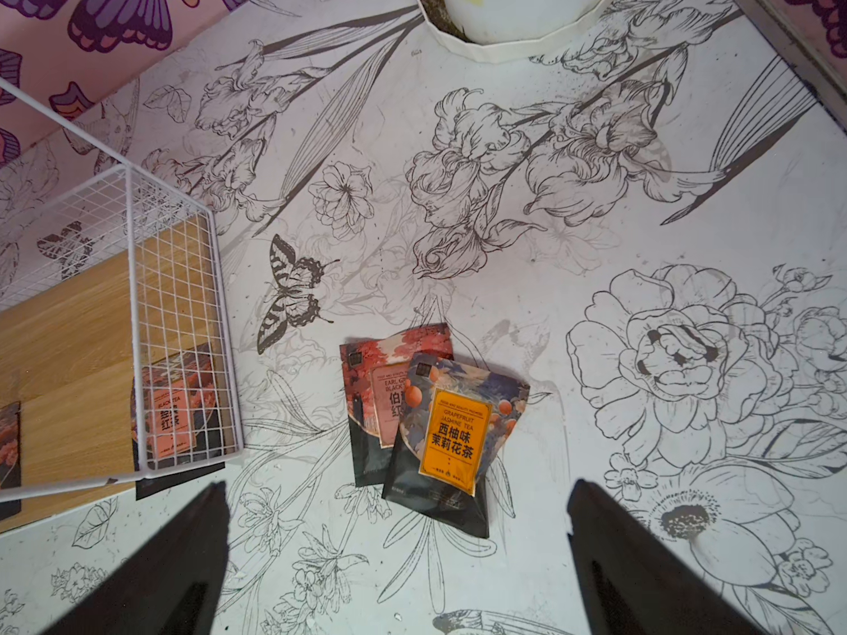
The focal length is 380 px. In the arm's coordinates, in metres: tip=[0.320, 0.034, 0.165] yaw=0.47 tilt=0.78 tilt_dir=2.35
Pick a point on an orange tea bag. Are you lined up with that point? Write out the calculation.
Orange tea bag: at (453, 433)
Going straight down, the gripper lands at: (469, 449)
Error right in the image ≈ -0.009 m
Error up in the image ≈ 0.008 m
Image right, in the arm's axes = (cos(yaw), sin(yaw)) = (cos(0.47), sin(0.47)) = (0.892, 0.453)
Image up, in the arm's axes = (-sin(yaw), cos(yaw)) = (-0.453, 0.892)
Move = error right × image right + error up × image up = -0.009 × (0.892, 0.453) + 0.008 × (-0.453, 0.892) = (-0.012, 0.003) m
Goal = tip + move = (0.320, 0.034) + (-0.012, 0.003) = (0.308, 0.037) m
Length of the move = √((-0.012)² + 0.003²) = 0.012 m
Lined up (within 0.02 m)? 0.012 < 0.02, so yes
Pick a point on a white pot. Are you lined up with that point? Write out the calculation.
White pot: at (516, 4)
Going straight down, the gripper lands at: (469, 449)
Error right in the image ≈ 0.047 m
Error up in the image ≈ 0.260 m
Image right, in the arm's axes = (cos(yaw), sin(yaw)) = (cos(0.47), sin(0.47)) = (0.892, 0.453)
Image up, in the arm's axes = (-sin(yaw), cos(yaw)) = (-0.453, 0.892)
Move = error right × image right + error up × image up = 0.047 × (0.892, 0.453) + 0.260 × (-0.453, 0.892) = (-0.076, 0.253) m
Goal = tip + move = (0.320, 0.034) + (-0.076, 0.253) = (0.244, 0.287) m
Length of the move = √((-0.076)² + 0.253²) = 0.264 m
Lined up (within 0.02 m)? 0.264 ≥ 0.02, so no
